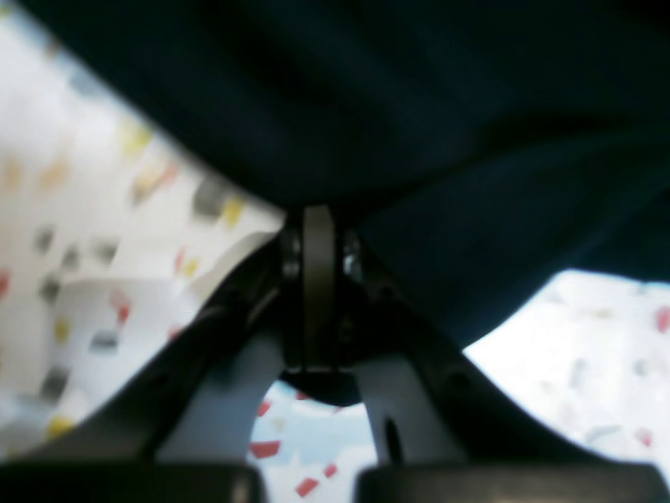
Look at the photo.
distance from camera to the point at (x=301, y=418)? 157 mm
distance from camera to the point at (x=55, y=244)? 137 mm
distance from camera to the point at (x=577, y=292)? 175 mm
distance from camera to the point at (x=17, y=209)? 134 mm
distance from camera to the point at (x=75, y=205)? 138 mm
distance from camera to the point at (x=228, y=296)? 83 mm
